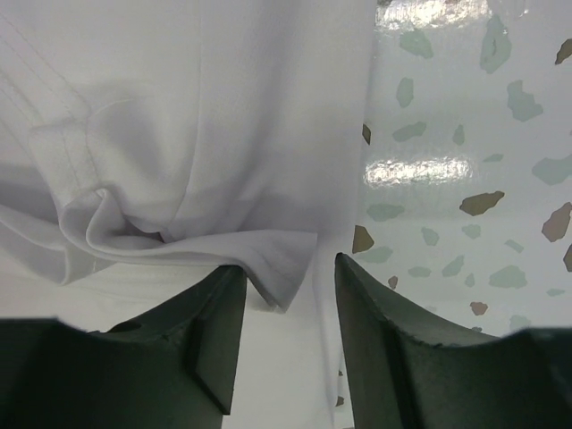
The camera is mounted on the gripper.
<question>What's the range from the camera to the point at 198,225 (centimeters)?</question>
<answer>14.6 cm</answer>
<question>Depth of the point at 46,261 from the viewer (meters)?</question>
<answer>0.139 m</answer>
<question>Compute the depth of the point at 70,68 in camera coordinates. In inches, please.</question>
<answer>5.5 in</answer>
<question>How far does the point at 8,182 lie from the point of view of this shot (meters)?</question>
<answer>0.164 m</answer>
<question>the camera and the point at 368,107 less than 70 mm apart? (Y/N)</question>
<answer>N</answer>
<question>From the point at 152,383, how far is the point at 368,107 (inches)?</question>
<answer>5.1 in</answer>
